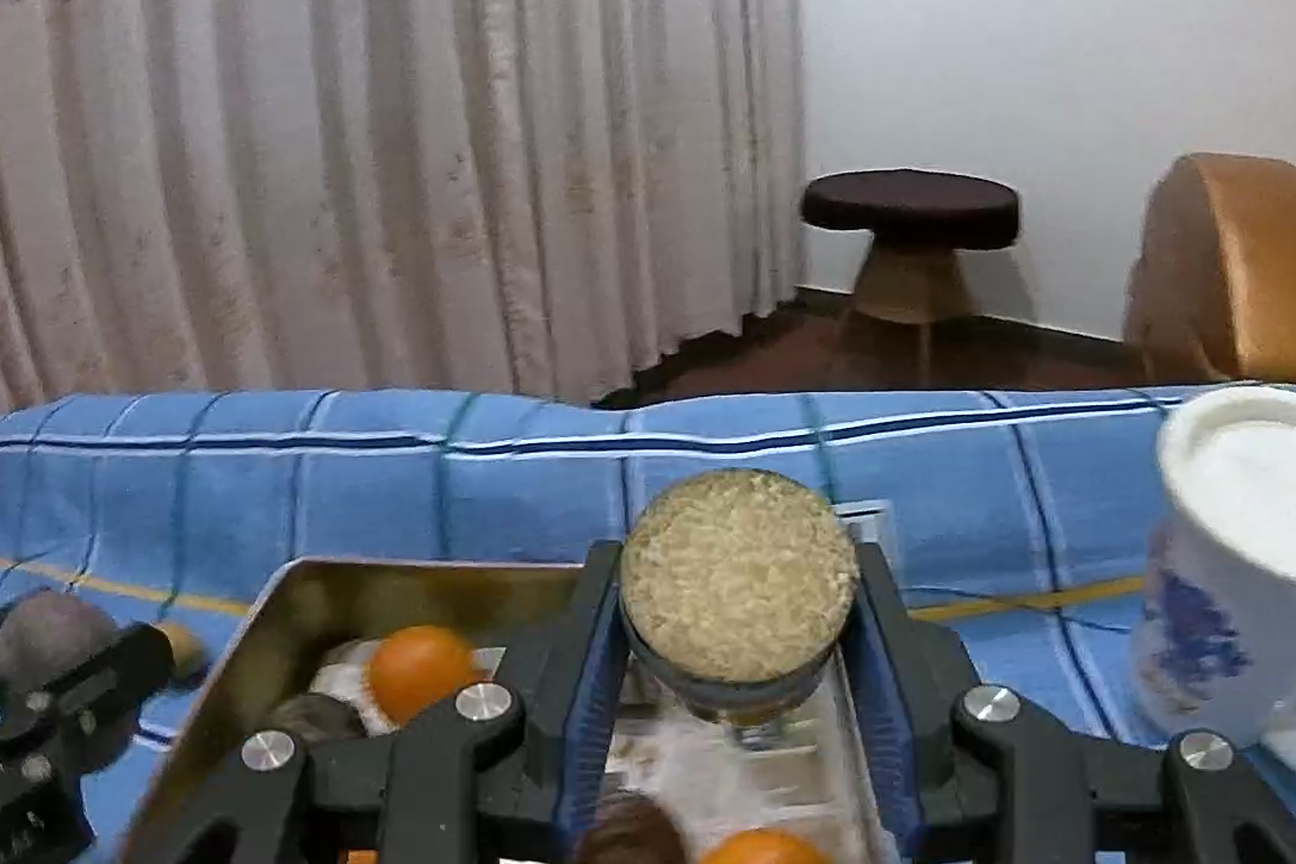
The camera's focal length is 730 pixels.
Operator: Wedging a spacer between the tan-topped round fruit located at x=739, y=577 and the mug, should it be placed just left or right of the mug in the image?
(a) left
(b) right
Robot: a
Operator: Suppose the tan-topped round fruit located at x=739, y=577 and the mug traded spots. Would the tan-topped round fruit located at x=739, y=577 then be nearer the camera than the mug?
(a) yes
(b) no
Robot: b
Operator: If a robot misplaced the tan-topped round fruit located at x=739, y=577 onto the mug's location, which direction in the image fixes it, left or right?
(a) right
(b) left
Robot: b
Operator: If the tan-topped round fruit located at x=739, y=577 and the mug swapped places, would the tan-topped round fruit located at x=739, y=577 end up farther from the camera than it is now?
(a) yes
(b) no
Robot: a
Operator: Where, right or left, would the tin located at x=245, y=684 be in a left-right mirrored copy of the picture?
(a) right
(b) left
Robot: a
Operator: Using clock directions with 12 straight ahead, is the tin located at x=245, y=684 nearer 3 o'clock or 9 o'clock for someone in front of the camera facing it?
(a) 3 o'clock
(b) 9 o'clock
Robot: a
